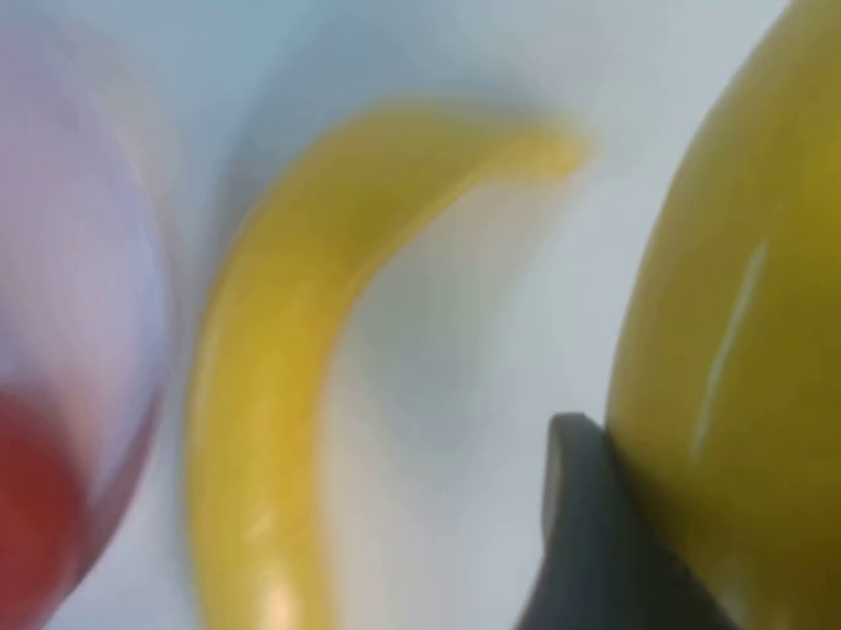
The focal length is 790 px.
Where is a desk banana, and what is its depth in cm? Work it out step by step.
Position in the image: (283, 393)
Edge pixels: (199, 593), (455, 112)
Size in pixels = sqrt((455 - 199)^2 + (593 - 112)^2) = 545 px
Physical size: about 14.3 cm
Distance from the camera = focal length * physical size / size in pixels = 790 * 14.3 / 545 = 20.7 cm
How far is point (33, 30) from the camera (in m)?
0.230
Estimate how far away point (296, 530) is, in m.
0.208
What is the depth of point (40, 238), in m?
0.237
